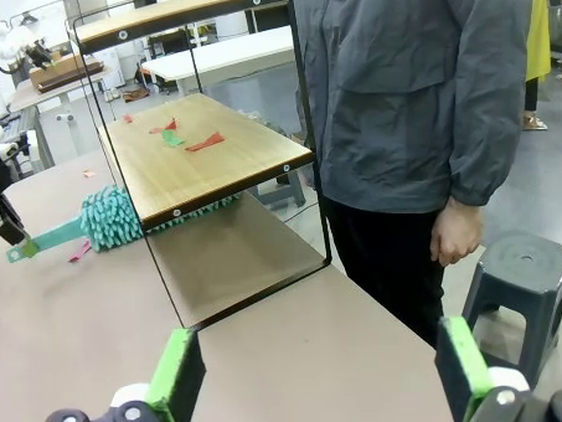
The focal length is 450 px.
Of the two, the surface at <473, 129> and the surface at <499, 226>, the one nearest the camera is the surface at <473, 129>.
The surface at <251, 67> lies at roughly 1883 millimeters from the camera.
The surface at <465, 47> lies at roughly 508 millimeters from the camera.
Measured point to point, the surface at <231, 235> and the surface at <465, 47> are 428 millimeters apart.
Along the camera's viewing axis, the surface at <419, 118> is 600 millimeters out.
